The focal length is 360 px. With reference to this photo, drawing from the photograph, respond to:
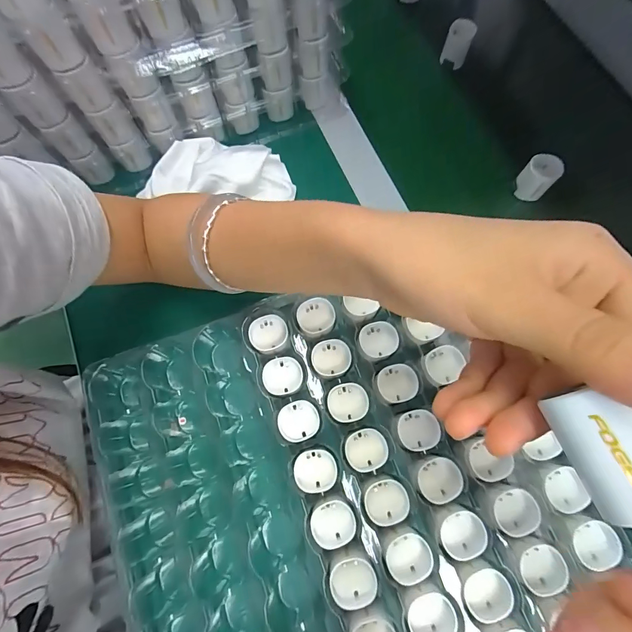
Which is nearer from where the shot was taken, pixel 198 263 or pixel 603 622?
pixel 603 622

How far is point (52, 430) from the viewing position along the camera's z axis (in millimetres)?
246

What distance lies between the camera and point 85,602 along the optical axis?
0.245m

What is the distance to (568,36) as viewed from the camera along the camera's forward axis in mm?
1054

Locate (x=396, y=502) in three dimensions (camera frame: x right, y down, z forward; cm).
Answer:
(5.9, 13.5, 25.9)

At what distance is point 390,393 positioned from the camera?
0.925 feet

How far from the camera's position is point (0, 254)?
7.12 inches

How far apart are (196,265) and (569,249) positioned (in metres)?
0.199

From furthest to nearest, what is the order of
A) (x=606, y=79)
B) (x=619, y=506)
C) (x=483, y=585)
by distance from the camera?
(x=606, y=79) → (x=483, y=585) → (x=619, y=506)

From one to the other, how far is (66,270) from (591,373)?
25.7cm

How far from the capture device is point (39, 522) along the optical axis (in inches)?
8.56

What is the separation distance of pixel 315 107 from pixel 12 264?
1.087 ft

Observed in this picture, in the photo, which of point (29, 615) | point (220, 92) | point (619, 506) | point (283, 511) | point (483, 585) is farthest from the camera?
point (220, 92)

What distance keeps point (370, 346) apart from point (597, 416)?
0.653 feet

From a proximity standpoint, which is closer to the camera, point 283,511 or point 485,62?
point 283,511

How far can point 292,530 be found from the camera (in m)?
0.282

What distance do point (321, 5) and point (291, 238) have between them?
0.805ft

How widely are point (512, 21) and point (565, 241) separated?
1.322 meters

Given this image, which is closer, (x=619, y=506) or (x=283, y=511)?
(x=619, y=506)

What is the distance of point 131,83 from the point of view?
0.963ft

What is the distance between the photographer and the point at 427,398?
10.81 inches

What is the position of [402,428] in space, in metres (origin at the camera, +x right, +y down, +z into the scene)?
(0.066, 0.087, 0.276)

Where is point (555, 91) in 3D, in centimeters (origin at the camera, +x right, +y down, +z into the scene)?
(80.5, -75.5, 120.3)
